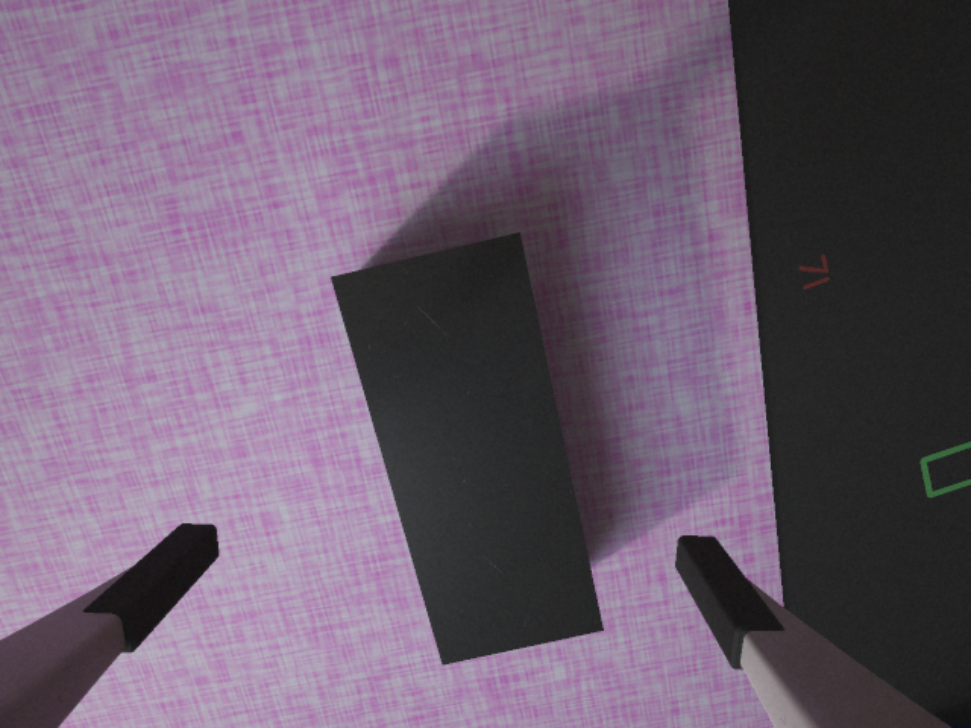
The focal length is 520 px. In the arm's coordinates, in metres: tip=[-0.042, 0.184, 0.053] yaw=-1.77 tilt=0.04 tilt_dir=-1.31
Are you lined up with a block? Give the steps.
Block: at (472, 445)
Going straight down, the gripper lands at: (452, 477)
Offset right in the image ≈ 0.006 m
Offset up in the image ≈ 0.010 m
Image right, in the arm's axes = (cos(yaw), sin(yaw)) = (cos(-1.77), sin(-1.77)) = (-0.198, -0.980)
Image up, in the arm's axes = (-sin(yaw), cos(yaw)) = (0.980, -0.198)
Move = offset right · image right + offset up · image up = 0.006 · (-0.198, -0.980) + 0.010 · (0.980, -0.198) = (0.009, -0.008) m
Target = tip + move = (-0.042, 0.184) + (0.009, -0.008) = (-0.033, 0.176) m
Distance to move = √(0.009² + (-0.008)²) = 0.012 m
Lined up (within 0.02 m)? 0.012 < 0.02, so yes
